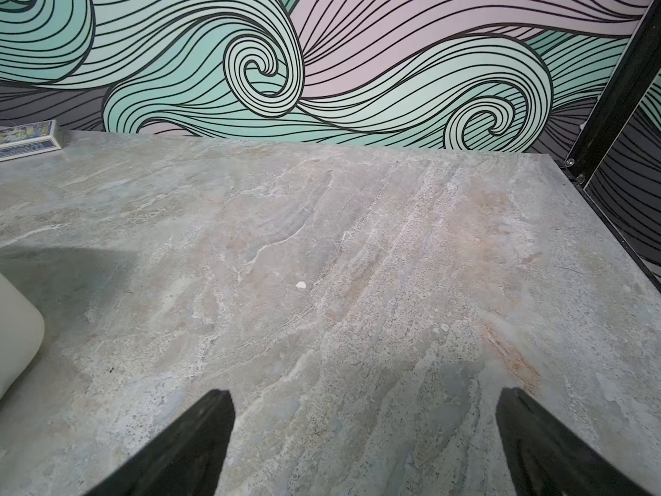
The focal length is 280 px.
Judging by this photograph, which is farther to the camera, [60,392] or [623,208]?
[623,208]

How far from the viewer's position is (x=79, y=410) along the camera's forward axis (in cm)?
18.4

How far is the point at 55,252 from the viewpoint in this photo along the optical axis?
27.6 cm

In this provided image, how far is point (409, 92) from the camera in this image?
1.287ft

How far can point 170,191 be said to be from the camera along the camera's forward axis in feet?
1.095

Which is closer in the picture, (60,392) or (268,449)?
(268,449)

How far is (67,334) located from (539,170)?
0.502 metres

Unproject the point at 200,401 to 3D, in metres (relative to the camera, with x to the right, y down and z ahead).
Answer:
(-0.040, 0.044, 0.091)

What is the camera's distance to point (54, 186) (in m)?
0.347

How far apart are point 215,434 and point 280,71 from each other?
16.55 inches

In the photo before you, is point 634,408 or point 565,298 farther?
point 565,298

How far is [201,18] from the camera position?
372mm

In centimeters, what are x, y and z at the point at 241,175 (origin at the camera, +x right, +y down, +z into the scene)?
(-10.8, -8.3, 35.3)

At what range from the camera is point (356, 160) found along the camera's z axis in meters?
0.366

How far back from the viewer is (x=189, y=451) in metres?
0.081

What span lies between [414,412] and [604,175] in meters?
0.408

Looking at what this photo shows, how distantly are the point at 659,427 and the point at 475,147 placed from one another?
0.372m
